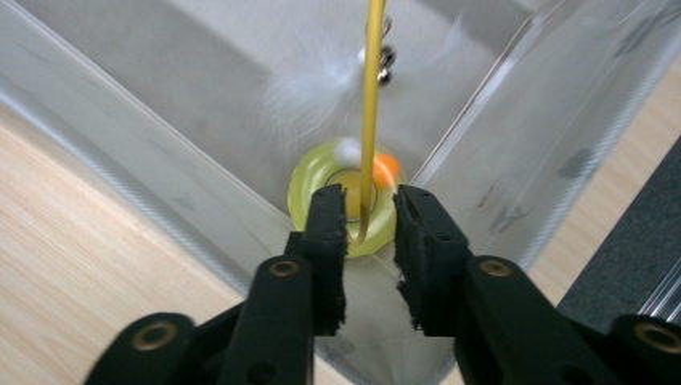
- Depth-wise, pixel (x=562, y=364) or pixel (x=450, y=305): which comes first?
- Pixel (x=562, y=364).
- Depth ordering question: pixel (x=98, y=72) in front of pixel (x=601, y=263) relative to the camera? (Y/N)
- Y.
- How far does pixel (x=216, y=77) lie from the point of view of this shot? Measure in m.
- 0.300 metres.
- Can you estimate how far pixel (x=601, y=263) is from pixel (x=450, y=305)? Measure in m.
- 1.088 metres.
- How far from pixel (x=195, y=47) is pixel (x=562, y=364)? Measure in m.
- 0.332 metres.
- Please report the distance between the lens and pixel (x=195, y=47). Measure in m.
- 0.300 metres.
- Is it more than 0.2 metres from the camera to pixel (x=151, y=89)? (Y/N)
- Y.
